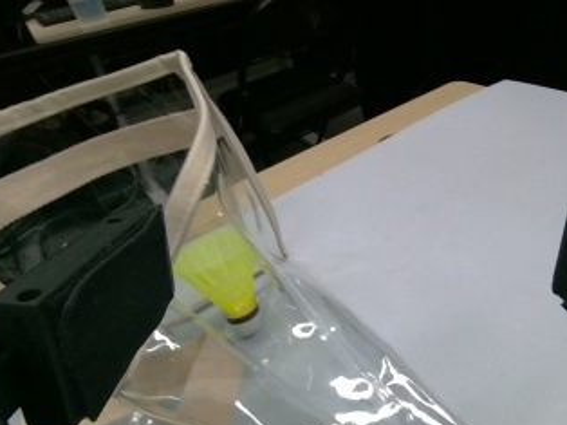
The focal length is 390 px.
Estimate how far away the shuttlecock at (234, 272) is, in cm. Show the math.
Real size ≈ 4.7 cm
Edge pixels: (211, 299), (253, 252)
Apparent size = sqrt((253 - 211)^2 + (299 - 252)^2) = 63 px
Depth = focal length * real size / apparent size = 390 * 4.7 / 63 = 29.1 cm
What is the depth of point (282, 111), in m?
1.22
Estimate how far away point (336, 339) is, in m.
0.30
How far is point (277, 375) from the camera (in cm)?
27.4
